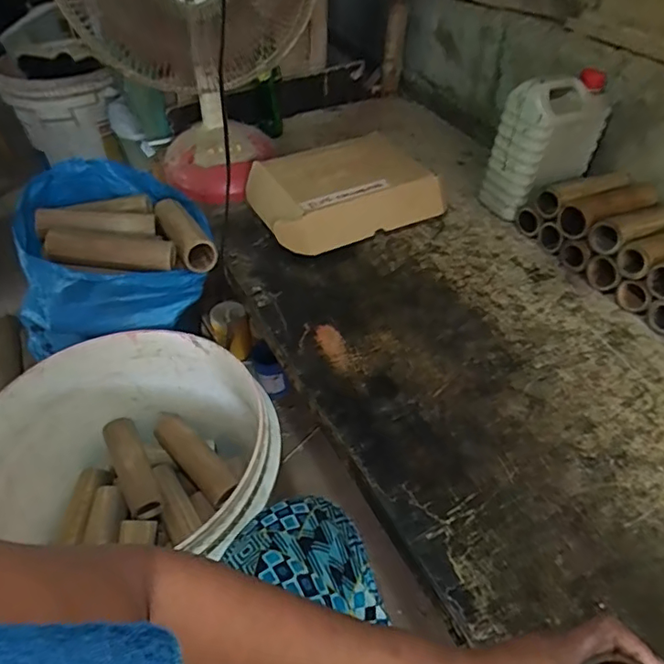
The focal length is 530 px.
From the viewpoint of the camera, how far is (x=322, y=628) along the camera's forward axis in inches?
14.83

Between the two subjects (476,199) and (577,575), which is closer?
(577,575)

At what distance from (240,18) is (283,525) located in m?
0.759

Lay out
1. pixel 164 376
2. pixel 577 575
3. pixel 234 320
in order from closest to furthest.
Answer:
pixel 577 575 → pixel 164 376 → pixel 234 320

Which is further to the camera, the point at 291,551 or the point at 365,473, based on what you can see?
the point at 365,473

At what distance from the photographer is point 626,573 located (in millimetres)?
536

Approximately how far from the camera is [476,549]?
0.549m

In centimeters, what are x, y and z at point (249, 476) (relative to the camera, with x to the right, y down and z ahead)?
(-10.0, 17.4, 64.3)

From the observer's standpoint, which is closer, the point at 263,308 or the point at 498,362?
the point at 498,362

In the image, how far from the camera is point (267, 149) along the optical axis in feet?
3.590

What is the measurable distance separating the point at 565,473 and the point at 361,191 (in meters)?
0.535

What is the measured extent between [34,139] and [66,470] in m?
1.320

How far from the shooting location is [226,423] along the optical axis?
3.087ft

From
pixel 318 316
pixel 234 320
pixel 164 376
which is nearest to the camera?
pixel 318 316

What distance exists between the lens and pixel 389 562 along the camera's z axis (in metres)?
1.070

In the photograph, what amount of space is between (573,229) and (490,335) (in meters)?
0.252

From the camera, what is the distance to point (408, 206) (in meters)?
0.918

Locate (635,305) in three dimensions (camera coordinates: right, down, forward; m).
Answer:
(0.474, -0.042, 0.833)

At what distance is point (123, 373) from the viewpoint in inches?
34.34

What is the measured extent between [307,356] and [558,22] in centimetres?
81.5

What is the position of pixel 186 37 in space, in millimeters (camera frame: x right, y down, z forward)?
(-233, -470, 853)

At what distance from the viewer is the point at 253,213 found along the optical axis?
98.0 cm

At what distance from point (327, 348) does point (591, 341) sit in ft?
1.258
